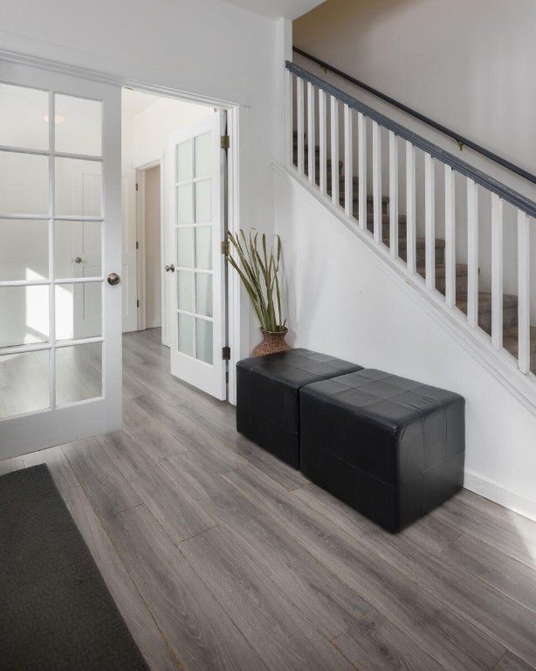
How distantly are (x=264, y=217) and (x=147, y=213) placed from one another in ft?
10.4

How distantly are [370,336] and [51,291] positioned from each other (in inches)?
69.6

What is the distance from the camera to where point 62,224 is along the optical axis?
2.46m

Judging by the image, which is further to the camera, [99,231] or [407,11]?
[407,11]

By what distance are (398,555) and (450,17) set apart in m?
3.45

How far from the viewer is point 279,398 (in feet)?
7.67

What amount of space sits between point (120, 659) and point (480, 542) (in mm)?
1320

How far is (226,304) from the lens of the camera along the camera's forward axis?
3.21m

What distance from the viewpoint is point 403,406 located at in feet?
6.32

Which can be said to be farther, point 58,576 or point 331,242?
point 331,242

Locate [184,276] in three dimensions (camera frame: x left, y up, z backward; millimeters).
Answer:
(661, 467, -3629)

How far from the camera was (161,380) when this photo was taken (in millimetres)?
3805

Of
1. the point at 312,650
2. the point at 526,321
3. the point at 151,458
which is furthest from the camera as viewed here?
the point at 151,458

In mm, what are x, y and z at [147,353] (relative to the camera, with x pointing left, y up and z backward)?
(1252, -185, -4738)

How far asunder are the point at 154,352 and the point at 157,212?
212 centimetres

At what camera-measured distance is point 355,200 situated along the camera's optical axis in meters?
3.51

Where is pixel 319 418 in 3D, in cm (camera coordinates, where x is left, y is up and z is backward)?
(-23, -38, -210)

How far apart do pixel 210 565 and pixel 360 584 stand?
0.52m

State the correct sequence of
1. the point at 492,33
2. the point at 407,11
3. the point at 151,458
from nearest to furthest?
the point at 151,458 → the point at 492,33 → the point at 407,11

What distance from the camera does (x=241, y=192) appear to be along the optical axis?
305 cm

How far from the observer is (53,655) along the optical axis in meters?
1.24

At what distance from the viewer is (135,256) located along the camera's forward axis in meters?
5.85

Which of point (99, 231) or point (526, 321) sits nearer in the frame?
point (526, 321)
